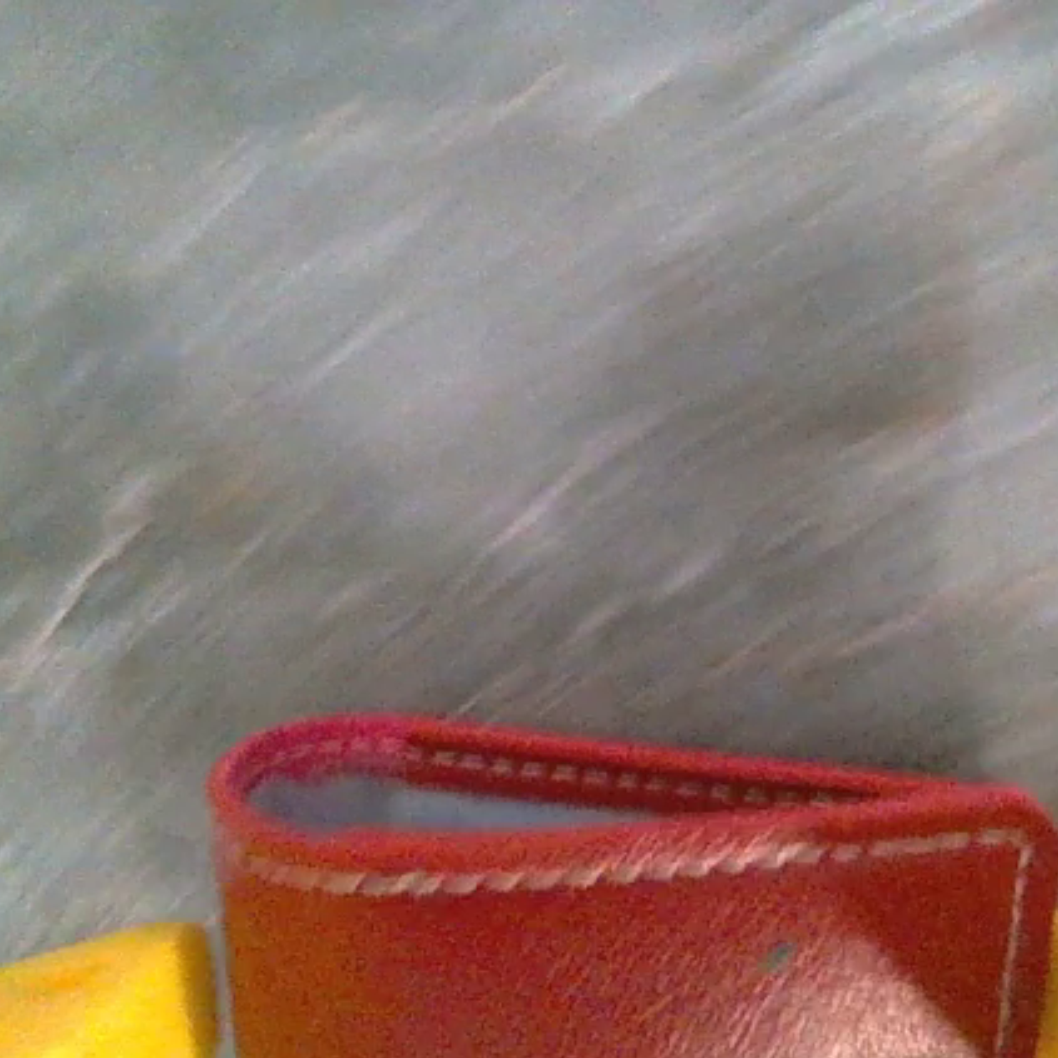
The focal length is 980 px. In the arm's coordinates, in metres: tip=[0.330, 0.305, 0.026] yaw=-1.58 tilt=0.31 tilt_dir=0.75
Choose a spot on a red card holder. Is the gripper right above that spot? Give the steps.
Red card holder: at (650, 976)
Where the gripper would land: (610, 962)
Offset right in the picture: about 0.007 m
Offset up in the picture: about 0.010 m
Picture right, in the arm's axes = (cos(yaw), sin(yaw)) = (cos(-1.58), sin(-1.58)) = (-0.009, -1.000)
Picture up, in the arm's axes = (-sin(yaw), cos(yaw)) = (1.000, -0.009)
Move = offset right * picture right + offset up * picture up = 0.007 * (-0.009, -1.000) + 0.010 * (1.000, -0.009) = (0.010, -0.007) m
Target = tip + move = (0.330, 0.305) + (0.010, -0.007) = (0.340, 0.298) m
Length of the move = sqrt(0.010^2 + (-0.007)^2) = 0.012 m
Lined up (within 0.02 m)? 0.012 < 0.02, so yes
